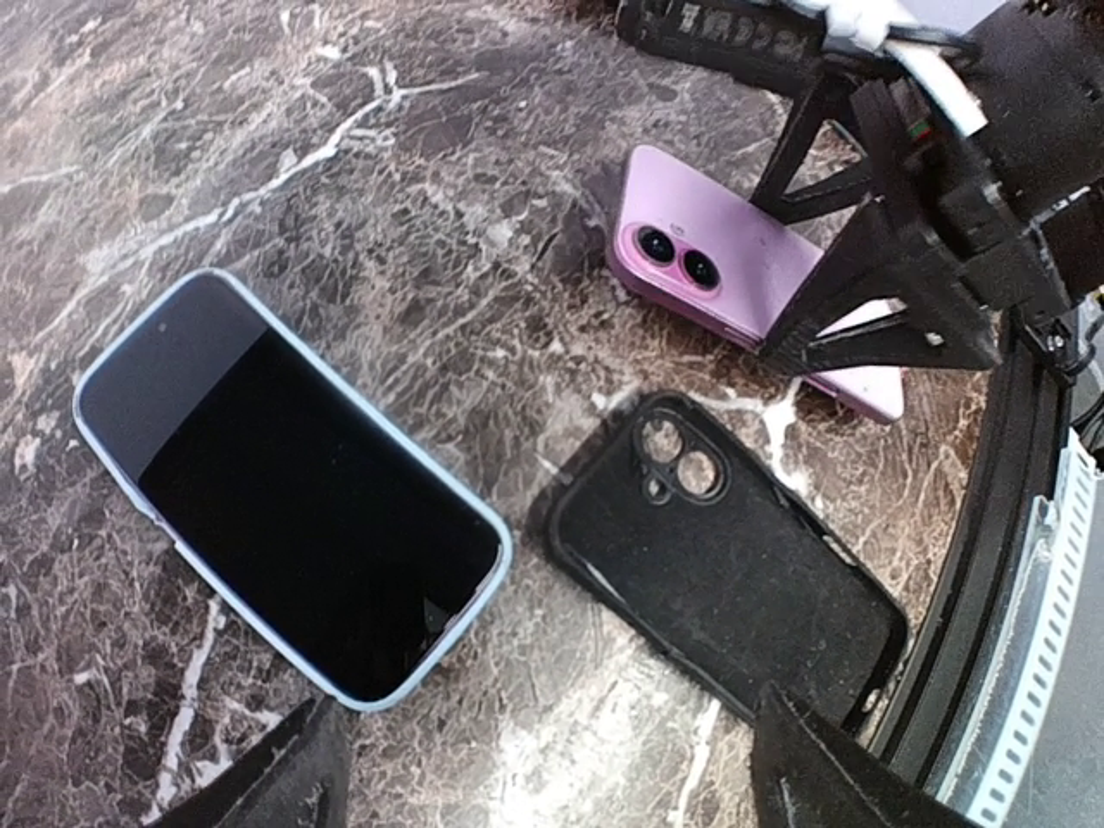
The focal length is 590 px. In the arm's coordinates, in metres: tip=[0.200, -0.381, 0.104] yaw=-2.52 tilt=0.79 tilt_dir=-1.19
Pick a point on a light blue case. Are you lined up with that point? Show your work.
Light blue case: at (461, 621)
Going straight down, the gripper lands at: (485, 680)
Gap right in the image ~ -0.009 m
Gap up in the image ~ 0.019 m
Image right, in the arm's axes = (cos(yaw), sin(yaw)) = (cos(-2.52), sin(-2.52)) = (-0.813, -0.582)
Image up, in the arm's axes = (-sin(yaw), cos(yaw)) = (0.582, -0.813)
Move = gap right * image right + gap up * image up = -0.009 * (-0.813, -0.582) + 0.019 * (0.582, -0.813) = (0.018, -0.010) m
Goal = tip + move = (0.200, -0.381) + (0.018, -0.010) = (0.218, -0.391) m
Length of the move = sqrt(0.018**2 + (-0.010)**2) = 0.021 m
Lined up (within 0.02 m)? 0.021 >= 0.02, so no
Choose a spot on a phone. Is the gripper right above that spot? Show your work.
Phone: at (357, 556)
Going straight down, the gripper lands at: (485, 680)
Gap right in the image ~ -0.040 m
Gap up in the image ~ 0.037 m
Image right, in the arm's axes = (cos(yaw), sin(yaw)) = (cos(-2.52), sin(-2.52)) = (-0.813, -0.582)
Image up, in the arm's axes = (-sin(yaw), cos(yaw)) = (0.582, -0.813)
Move = gap right * image right + gap up * image up = -0.040 * (-0.813, -0.582) + 0.037 * (0.582, -0.813) = (0.054, -0.007) m
Goal = tip + move = (0.200, -0.381) + (0.054, -0.007) = (0.254, -0.388) m
Length of the move = sqrt(0.054**2 + (-0.007)**2) = 0.054 m
Lined up (within 0.02 m)? 0.054 >= 0.02, so no
